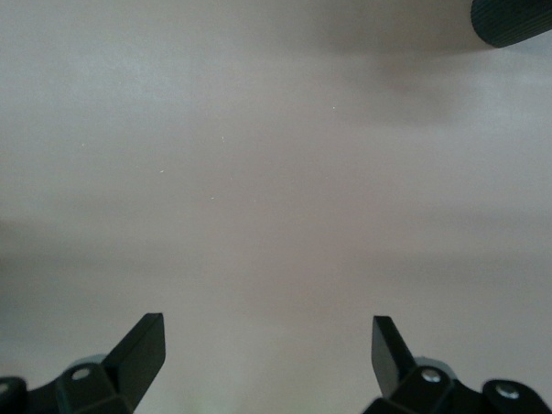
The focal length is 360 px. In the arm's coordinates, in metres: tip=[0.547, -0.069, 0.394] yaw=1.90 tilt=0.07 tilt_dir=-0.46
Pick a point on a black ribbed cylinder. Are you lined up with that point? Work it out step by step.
Black ribbed cylinder: at (515, 6)
Spot straight below the gripper: (297, 192)
Error right in the picture ~ 0.240 m
Error up in the picture ~ 0.221 m
Picture right, in the arm's axes = (cos(yaw), sin(yaw)) = (cos(1.90), sin(1.90)) = (-0.323, 0.946)
Picture up, in the arm's axes = (-sin(yaw), cos(yaw)) = (-0.946, -0.323)
Move = error right * picture right + error up * picture up = 0.240 * (-0.323, 0.946) + 0.221 * (-0.946, -0.323) = (-0.287, 0.156) m
Target = tip + move = (0.547, -0.069) + (-0.287, 0.156) = (0.260, 0.087) m
Length of the move = sqrt((-0.287)**2 + 0.156**2) = 0.327 m
Lined up (within 0.02 m)? 0.327 >= 0.02, so no
